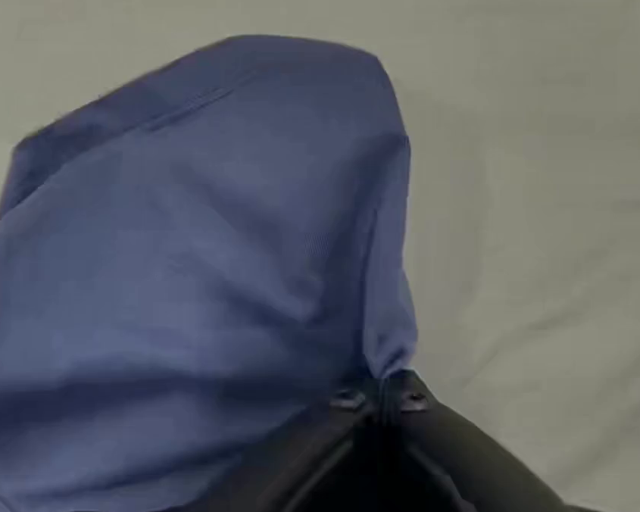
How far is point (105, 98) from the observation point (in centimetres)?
14.3

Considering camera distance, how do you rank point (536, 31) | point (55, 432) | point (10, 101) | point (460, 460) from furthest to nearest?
1. point (10, 101)
2. point (536, 31)
3. point (55, 432)
4. point (460, 460)

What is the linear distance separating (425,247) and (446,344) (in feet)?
0.092

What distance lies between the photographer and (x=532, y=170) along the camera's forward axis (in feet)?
0.399

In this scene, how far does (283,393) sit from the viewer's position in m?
0.110

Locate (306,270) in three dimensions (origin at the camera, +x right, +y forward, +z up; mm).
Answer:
(-4, 116, -4)

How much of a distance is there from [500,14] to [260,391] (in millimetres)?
159

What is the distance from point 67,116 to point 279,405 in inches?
5.19

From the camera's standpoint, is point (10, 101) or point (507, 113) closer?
point (507, 113)

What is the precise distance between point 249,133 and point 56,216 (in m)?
0.070

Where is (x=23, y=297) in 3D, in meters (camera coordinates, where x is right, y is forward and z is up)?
(-0.096, 0.120, -0.017)

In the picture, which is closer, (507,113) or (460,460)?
(460,460)

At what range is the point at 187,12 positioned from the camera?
165 millimetres

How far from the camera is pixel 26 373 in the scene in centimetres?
11.4

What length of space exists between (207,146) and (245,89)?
2.3 centimetres

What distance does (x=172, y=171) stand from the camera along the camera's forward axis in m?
0.124

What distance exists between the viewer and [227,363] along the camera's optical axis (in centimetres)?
11.2

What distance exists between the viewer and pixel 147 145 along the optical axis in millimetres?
128

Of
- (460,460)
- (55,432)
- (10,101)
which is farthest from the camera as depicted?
(10,101)

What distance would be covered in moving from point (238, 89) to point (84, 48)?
0.104 meters

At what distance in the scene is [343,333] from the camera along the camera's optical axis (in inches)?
4.40

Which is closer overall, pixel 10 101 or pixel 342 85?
pixel 342 85

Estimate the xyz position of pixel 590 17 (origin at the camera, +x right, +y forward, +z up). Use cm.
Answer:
(11.3, 13.6, 9.8)
